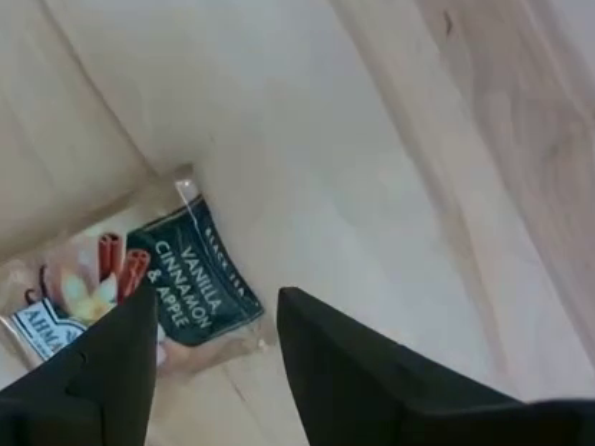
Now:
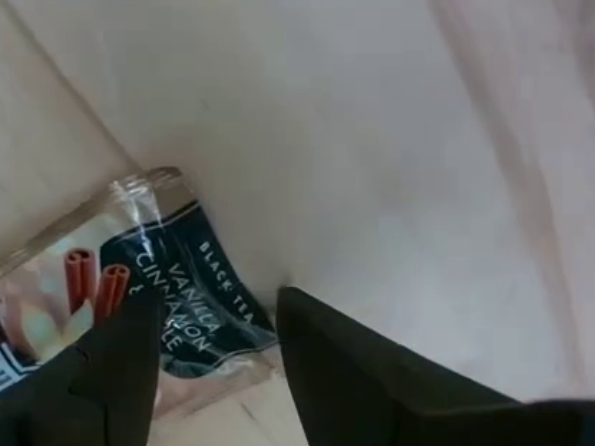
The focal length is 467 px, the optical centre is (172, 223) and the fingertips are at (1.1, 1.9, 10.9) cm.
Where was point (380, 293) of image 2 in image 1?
[341, 282]
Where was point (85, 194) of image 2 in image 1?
[116, 192]
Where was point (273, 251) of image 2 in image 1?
[259, 246]
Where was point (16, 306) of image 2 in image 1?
[58, 271]
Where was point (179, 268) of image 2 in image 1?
[191, 251]
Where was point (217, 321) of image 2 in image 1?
[218, 298]
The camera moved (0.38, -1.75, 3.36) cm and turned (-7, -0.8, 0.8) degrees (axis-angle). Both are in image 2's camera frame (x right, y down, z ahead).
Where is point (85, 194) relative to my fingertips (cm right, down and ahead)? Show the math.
In image 1: (116, 192)
Lens distortion: small
Corrected for the turn = (116, 192) rotated by (7, 0.8, -0.8) degrees = (121, 135)
Parallax in y = 135 - 194 = -59 px
Pixels from centre = 135 - 223 = -88 px
Depth = (focal length * move down - pixels from centre * move ahead) / parallax = (467 * (-1.75) - (-88) * 3.36) / (-59) = (-817.25 - (-295.68)) / (-59) = -521.57 / (-59) = 8.8 cm
Right of the camera = (x - centre x) * depth / focal length = (85 - 172) * 8.8 / 467 = -1.6 cm
Down from the camera = (y - centre y) * depth / focal length = (194 - 223) * 8.8 / 467 = -0.5 cm
Offset = (right, down, depth) - fingertips = (-1.6, -0.5, 8.8) - (1.1, 1.9, 10.9) = (-2.7, -2.4, -2.1) cm
If I closed now, would that point be between the fingertips? no
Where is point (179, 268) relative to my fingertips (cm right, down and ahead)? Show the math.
In image 1: (191, 251)
Lens distortion: small
Corrected for the turn = (191, 251) rotated by (7, 0.8, -0.8) degrees = (198, 194)
Parallax in y = 194 - 268 = -74 px
Pixels from centre = 194 - 223 = -29 px
Depth = (focal length * move down - pixels from centre * move ahead) / parallax = (467 * (-1.75) - (-29) * 3.36) / (-74) = (-817.25 - (-97.44)) / (-74) = -719.81 / (-74) = 9.7 cm
Right of the camera = (x - centre x) * depth / focal length = (179 - 172) * 9.7 / 467 = 0.1 cm
Down from the camera = (y - centre y) * depth / focal length = (268 - 223) * 9.7 / 467 = 0.9 cm
Offset = (right, down, depth) - fingertips = (0.1, 0.9, 9.7) - (1.1, 1.9, 10.9) = (-1.0, -1.0, -1.2) cm
If I closed now, would that point be between the fingertips? maybe
